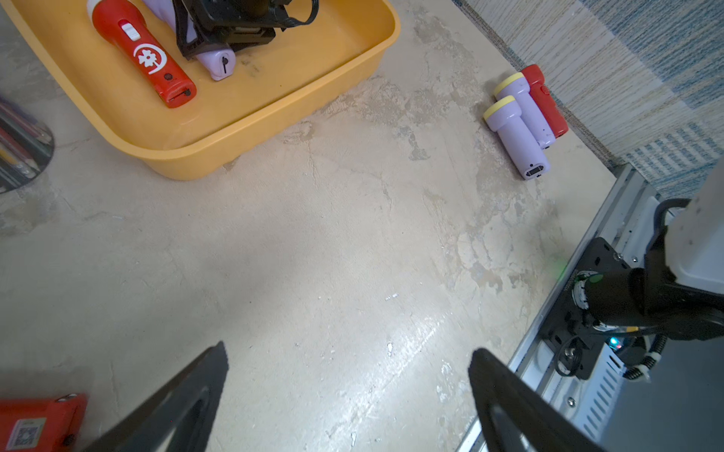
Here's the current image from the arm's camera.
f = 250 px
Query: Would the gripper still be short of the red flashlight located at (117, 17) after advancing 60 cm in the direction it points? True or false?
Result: false
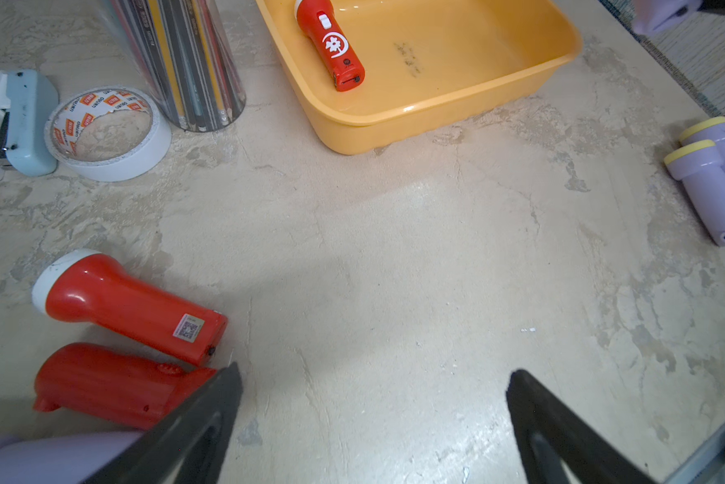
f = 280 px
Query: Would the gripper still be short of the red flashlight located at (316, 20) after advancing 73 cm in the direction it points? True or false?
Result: false
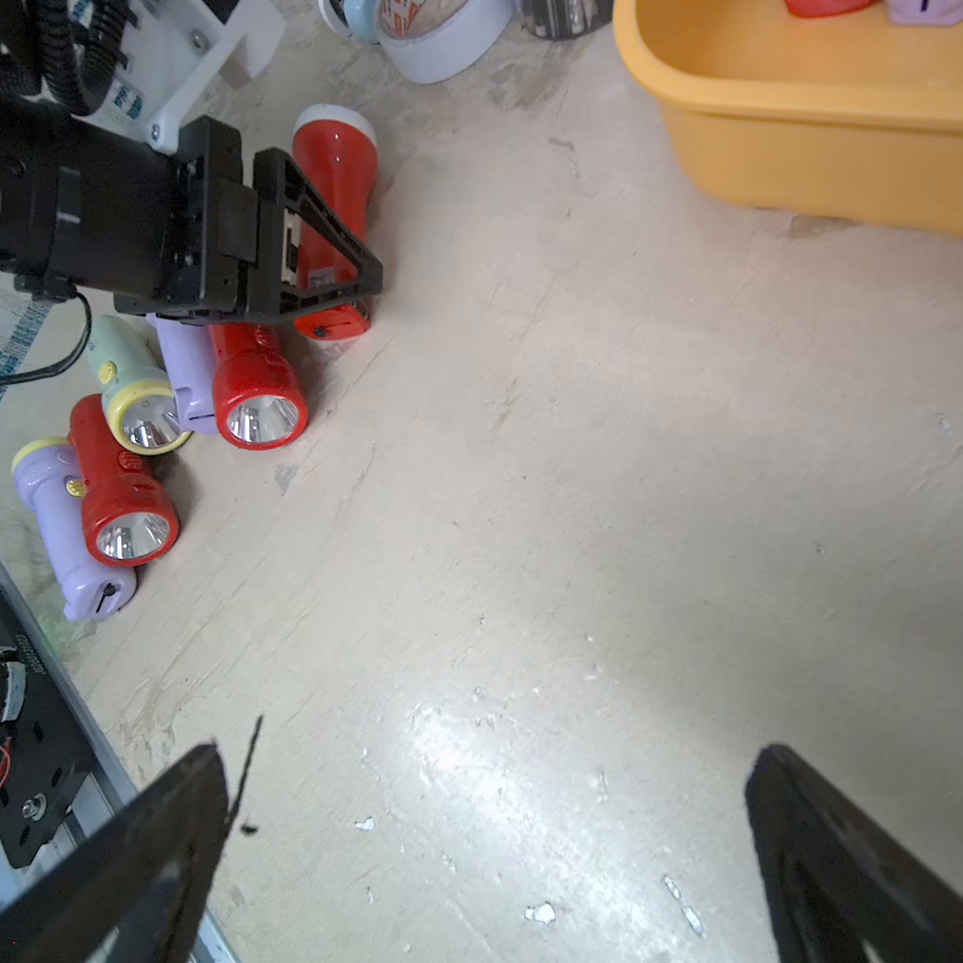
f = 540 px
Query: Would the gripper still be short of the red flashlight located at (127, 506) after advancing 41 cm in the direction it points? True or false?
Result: false
